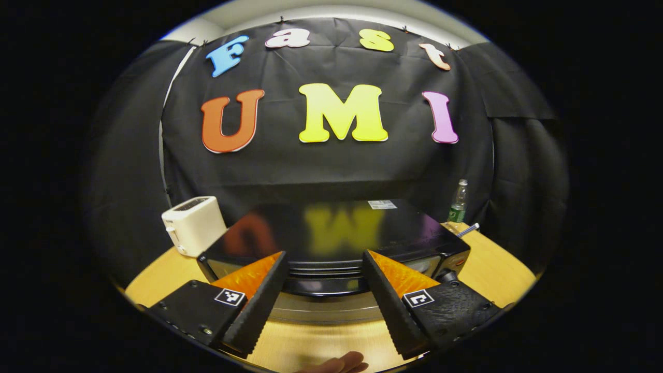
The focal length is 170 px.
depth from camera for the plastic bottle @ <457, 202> 0.401 metres
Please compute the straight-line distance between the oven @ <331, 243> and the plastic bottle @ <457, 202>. 0.450 metres
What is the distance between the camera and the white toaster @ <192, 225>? 0.314 metres
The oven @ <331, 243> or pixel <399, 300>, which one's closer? pixel <399, 300>
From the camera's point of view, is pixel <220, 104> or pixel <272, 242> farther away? pixel <220, 104>
